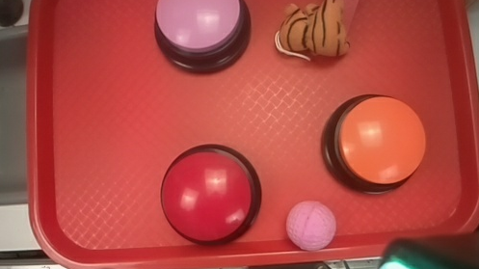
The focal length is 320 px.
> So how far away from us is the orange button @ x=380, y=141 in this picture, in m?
0.256 metres
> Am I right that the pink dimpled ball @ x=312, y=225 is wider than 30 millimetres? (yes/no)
Yes
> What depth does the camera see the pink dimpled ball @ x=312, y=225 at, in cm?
26.2 centimetres
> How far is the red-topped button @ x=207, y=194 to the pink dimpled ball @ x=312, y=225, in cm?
8.9 centimetres
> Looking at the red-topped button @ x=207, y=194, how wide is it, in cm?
8.1 centimetres
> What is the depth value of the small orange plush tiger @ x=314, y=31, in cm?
26.2 centimetres
